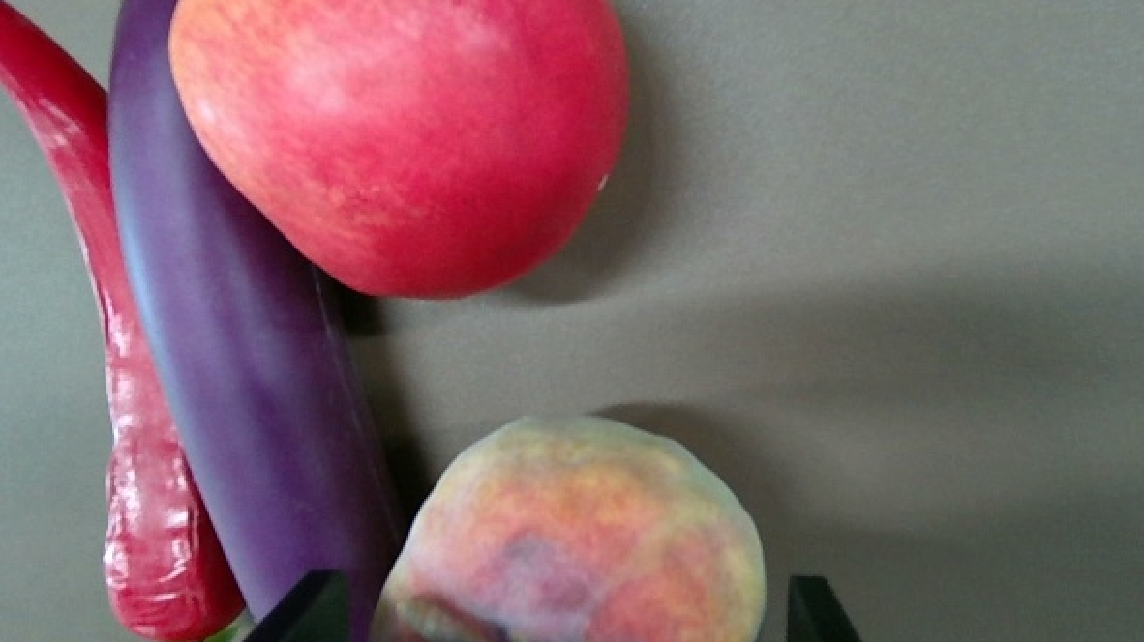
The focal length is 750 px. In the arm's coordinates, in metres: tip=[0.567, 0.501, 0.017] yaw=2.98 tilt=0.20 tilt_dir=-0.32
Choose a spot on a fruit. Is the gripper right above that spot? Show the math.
Fruit: at (401, 72)
Where the gripper would land: (574, 590)
Gap right in the picture ≈ -0.011 m
Gap up in the picture ≈ 0.100 m
Picture right, in the arm's axes = (cos(yaw), sin(yaw)) = (cos(2.98), sin(2.98)) = (-0.987, 0.161)
Picture up, in the arm's axes = (-sin(yaw), cos(yaw)) = (-0.161, -0.987)
Move = gap right · picture right + gap up · picture up = -0.011 · (-0.987, 0.161) + 0.100 · (-0.161, -0.987) = (-0.005, -0.100) m
Target = tip + move = (0.567, 0.501) + (-0.005, -0.100) = (0.562, 0.401) m
Length of the move = √((-0.005)² + (-0.100)²) = 0.100 m
Lined up (within 0.02 m)? 0.100 ≥ 0.02, so no
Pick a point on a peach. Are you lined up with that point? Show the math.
Peach: at (570, 615)
Where the gripper would land: (574, 590)
Gap right in the picture ≈ 0.011 m
Gap up in the picture ≈ 0.016 m (measured parallel to the ground, though from here the point appears below the landing spot)
Picture right, in the arm's axes = (cos(yaw), sin(yaw)) = (cos(2.98), sin(2.98)) = (-0.987, 0.161)
Picture up, in the arm's axes = (-sin(yaw), cos(yaw)) = (-0.161, -0.987)
Move = gap right · picture right + gap up · picture up = 0.011 · (-0.987, 0.161) + 0.016 · (-0.161, -0.987) = (-0.013, -0.014) m
Target = tip + move = (0.567, 0.501) + (-0.013, -0.014) = (0.554, 0.487) m
Length of the move = √((-0.013)² + (-0.014)²) = 0.019 m
Lined up (within 0.02 m)? 0.019 < 0.02, so yes
